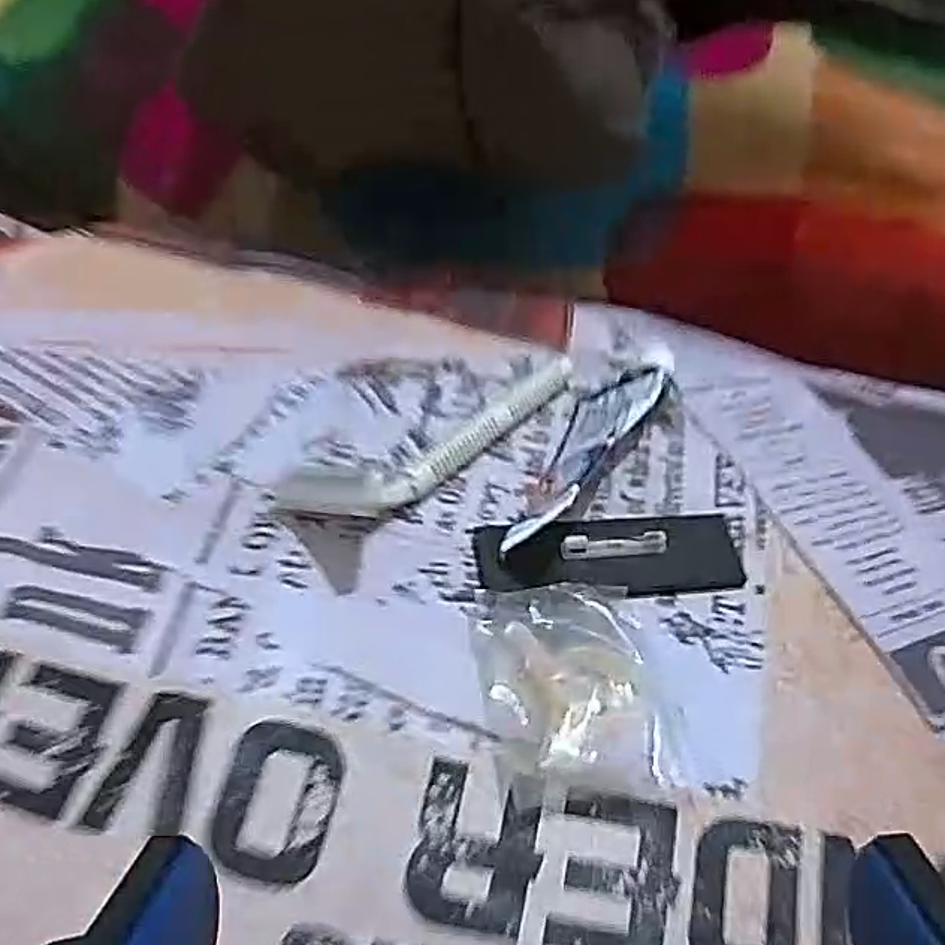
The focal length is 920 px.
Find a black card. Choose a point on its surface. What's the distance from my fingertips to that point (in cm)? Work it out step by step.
Where the fingertips would meet: at (531, 844), depth: about 13.1 cm
Black card: at (609, 553), depth: about 25.1 cm
Ahead = object depth - fingertip depth = 25.1 - 13.1 = 12.0 cm
Right of the fingertips: about 2.1 cm
Down from the fingertips: about -4.9 cm
Distance = sqrt(ahead^2 + right^2 + down^2) = sqrt(12.0^2 + 2.1^2 + (-4.9)^2) = 13.1 cm
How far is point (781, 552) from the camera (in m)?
0.267
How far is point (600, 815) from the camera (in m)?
0.211
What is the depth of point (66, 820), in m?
0.189
